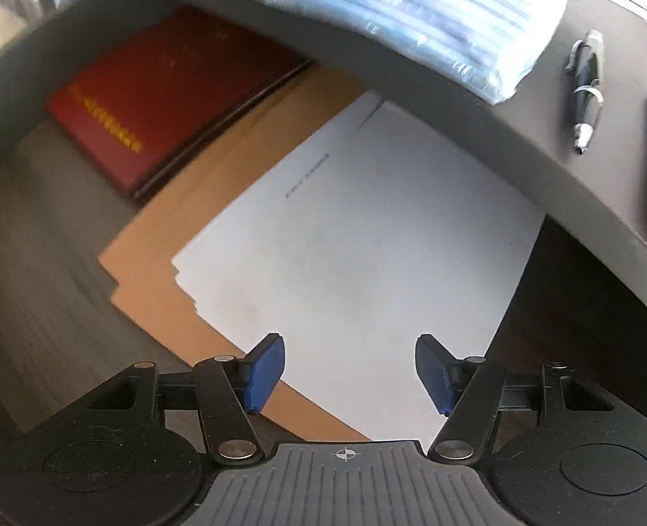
[INFO] larger camera distance point (x=86, y=74) or point (x=103, y=354): point (x=86, y=74)
[INFO] point (x=394, y=199) observed depth: 0.269 m
[INFO] point (x=465, y=208) ↔ point (x=103, y=354) distance: 0.285 m
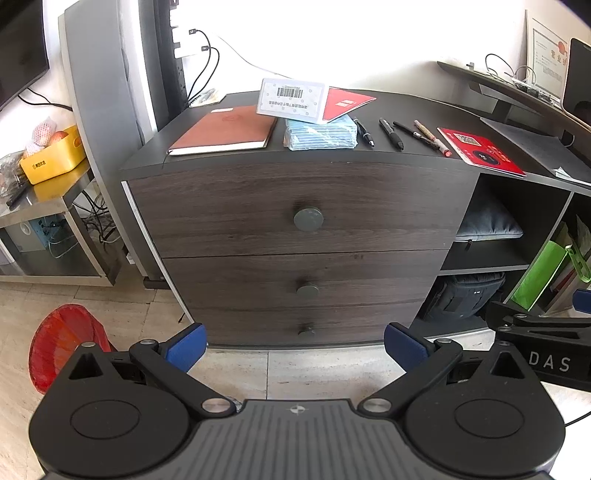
[INFO] larger camera distance point (x=382, y=267) or point (x=335, y=100): point (x=382, y=267)
[INFO] point (x=500, y=73) observed depth: 0.500 m
[INFO] point (x=521, y=204) ↔ point (x=419, y=171) distance: 0.482 m
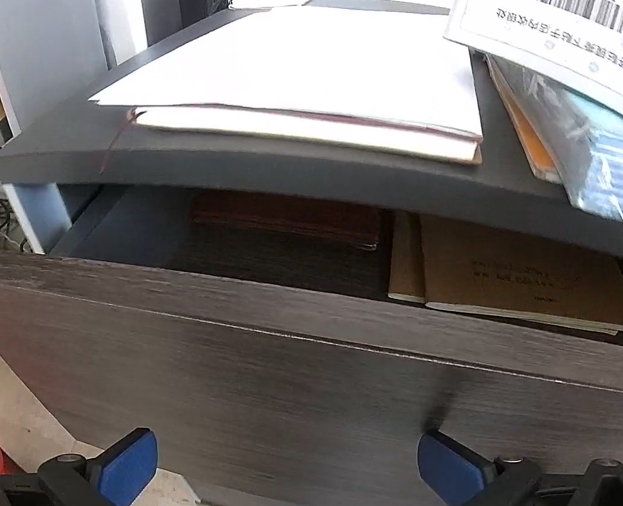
[INFO] larger camera distance point (x=489, y=431) or point (x=194, y=125): point (x=194, y=125)
[INFO] point (x=18, y=498) observed depth: 0.070 m
[INFO] point (x=609, y=244) ↔ point (x=352, y=1) distance: 0.425 m
